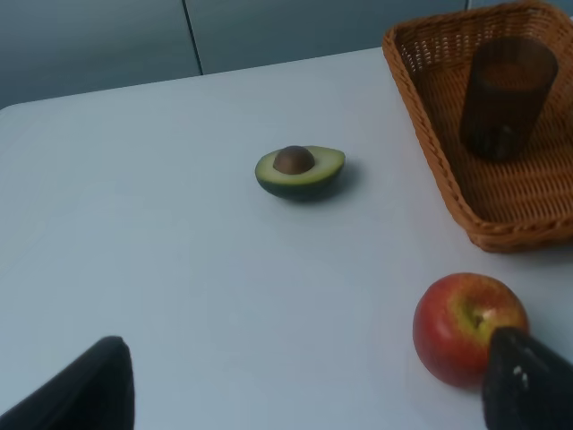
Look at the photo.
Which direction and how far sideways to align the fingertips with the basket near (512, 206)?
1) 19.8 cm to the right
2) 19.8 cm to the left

1

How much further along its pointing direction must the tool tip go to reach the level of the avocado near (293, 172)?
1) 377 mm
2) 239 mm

1

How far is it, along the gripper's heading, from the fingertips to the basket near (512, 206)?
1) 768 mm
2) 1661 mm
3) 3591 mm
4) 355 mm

4

